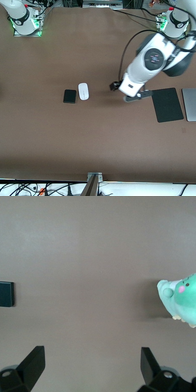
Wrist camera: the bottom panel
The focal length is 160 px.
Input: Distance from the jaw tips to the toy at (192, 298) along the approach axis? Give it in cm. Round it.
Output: 20 cm
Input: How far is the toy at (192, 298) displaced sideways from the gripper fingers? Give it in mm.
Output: right by 207 mm
